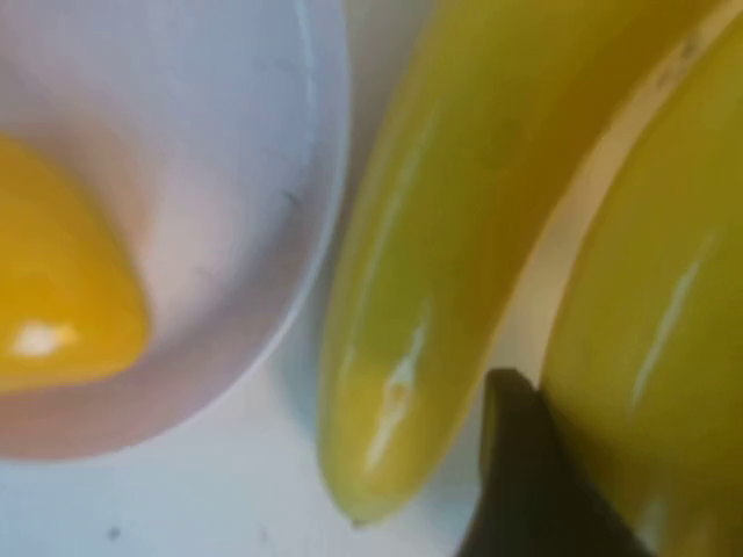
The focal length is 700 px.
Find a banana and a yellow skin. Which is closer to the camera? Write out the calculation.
Banana: at (643, 377), depth ≈ 9.0 cm
Yellow skin: at (73, 308), depth ≈ 14.5 cm
Comparison: 9.0 < 14.5
Answer: banana
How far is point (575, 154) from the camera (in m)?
0.130
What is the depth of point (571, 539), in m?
0.068
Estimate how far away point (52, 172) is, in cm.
14.6
